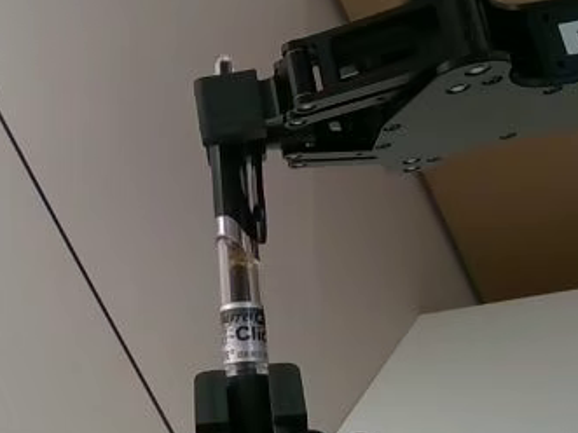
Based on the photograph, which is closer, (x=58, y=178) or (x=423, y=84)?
(x=423, y=84)

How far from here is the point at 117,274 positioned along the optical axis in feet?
1.97

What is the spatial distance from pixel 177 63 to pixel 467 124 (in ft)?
1.79

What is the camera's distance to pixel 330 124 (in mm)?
206

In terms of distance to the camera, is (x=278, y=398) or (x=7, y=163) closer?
(x=278, y=398)

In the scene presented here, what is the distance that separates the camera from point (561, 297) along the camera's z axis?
2.860ft

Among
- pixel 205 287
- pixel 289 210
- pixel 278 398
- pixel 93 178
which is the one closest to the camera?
pixel 278 398

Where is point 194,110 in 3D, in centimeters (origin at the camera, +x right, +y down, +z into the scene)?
(-10.0, -11.2, 71.5)

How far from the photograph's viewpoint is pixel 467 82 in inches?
7.11

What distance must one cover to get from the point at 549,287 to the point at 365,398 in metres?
0.35

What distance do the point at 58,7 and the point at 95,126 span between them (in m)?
0.12

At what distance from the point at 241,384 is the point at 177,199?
50.9 cm

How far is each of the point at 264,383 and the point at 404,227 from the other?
825mm

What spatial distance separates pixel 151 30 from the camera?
2.255 feet

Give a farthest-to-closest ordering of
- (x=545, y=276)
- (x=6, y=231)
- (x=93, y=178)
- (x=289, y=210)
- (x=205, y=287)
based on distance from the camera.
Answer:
(x=545, y=276), (x=289, y=210), (x=205, y=287), (x=93, y=178), (x=6, y=231)

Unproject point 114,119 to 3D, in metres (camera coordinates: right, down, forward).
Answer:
(-0.164, -0.091, 0.631)

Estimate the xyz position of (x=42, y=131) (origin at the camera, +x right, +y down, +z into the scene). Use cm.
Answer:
(-21.1, -7.2, 56.8)

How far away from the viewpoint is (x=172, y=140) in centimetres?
68.4

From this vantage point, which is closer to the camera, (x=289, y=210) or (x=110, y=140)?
(x=110, y=140)

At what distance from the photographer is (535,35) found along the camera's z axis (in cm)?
18.8

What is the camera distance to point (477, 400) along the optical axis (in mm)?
719

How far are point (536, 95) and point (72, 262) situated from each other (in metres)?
0.45

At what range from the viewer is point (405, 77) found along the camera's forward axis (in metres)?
0.18
